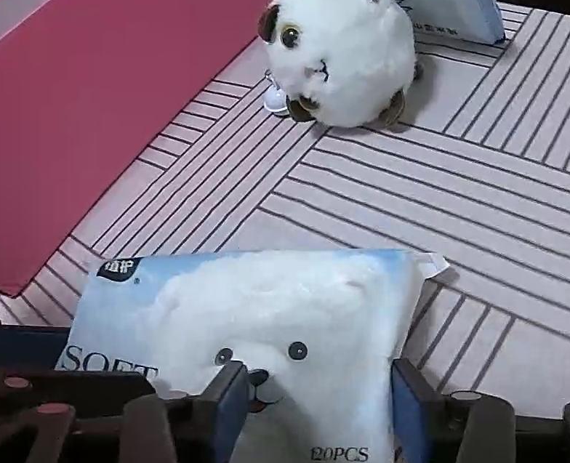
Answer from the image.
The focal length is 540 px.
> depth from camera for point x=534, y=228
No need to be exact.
~20 cm.
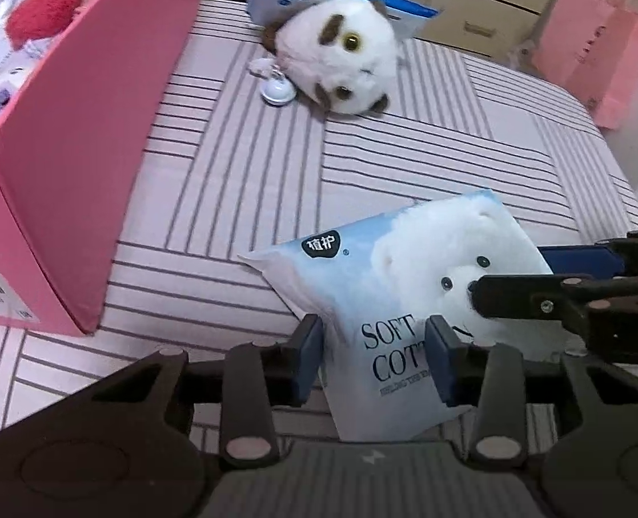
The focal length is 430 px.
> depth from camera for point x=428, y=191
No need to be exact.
~25 cm.
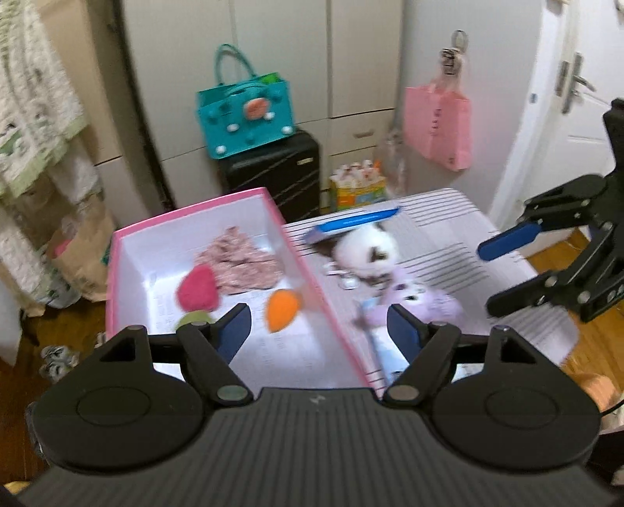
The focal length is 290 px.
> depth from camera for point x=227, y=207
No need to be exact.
~36 cm.
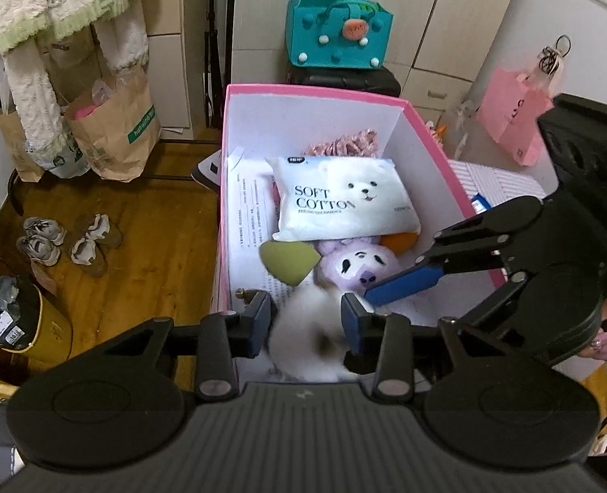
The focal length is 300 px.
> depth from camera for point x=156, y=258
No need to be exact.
~100 cm.
